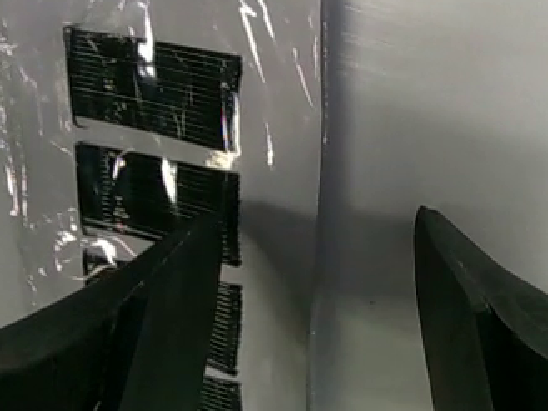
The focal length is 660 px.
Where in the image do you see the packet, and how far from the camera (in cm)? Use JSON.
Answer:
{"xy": [155, 168], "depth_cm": 15.8}

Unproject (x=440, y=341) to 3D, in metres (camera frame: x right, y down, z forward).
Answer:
(0.027, 0.022, 0.108)

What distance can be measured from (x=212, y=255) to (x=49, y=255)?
6.0 centimetres

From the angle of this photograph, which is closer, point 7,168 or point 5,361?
point 5,361

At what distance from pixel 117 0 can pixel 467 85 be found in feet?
0.26

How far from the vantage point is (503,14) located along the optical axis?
0.12 meters

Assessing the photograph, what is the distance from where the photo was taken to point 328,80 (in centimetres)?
13.8

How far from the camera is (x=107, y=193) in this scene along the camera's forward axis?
0.543 feet

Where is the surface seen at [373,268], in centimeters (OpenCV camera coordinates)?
(2.3, 1.4, 15.0)

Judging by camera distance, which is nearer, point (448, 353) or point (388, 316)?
point (448, 353)

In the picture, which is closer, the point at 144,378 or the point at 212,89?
the point at 144,378

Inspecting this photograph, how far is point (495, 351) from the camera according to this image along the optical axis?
0.244ft

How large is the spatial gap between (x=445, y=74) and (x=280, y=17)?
36 mm

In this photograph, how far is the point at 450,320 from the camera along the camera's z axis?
0.10 metres

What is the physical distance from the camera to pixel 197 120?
14.9 centimetres

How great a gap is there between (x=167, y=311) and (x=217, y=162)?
53 mm

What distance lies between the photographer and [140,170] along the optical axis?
0.16 m

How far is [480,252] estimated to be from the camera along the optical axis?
11.2cm
